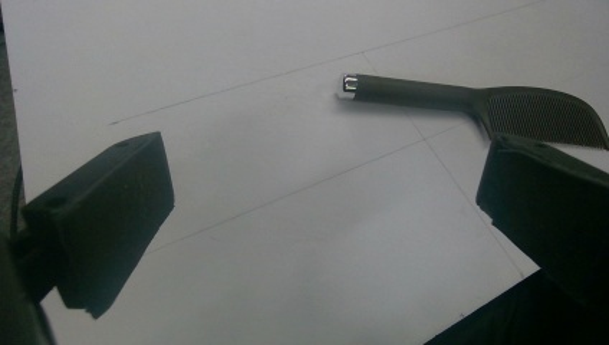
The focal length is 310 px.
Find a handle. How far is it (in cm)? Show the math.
Position in the image: (372, 89)
Endpoints: (406, 106), (409, 81)
Span in pixels = √((409 − 406)² + (106 − 81)²) = 25 px
Actual span ≈ 1.8 cm
Depth = focal length × actual span / span in pixels = 310 × 1.8 / 25 = 22.3 cm
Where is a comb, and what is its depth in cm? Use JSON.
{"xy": [533, 112], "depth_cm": 24.4}
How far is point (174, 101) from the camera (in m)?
0.221
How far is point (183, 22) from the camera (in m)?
0.255
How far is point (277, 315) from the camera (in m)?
0.167
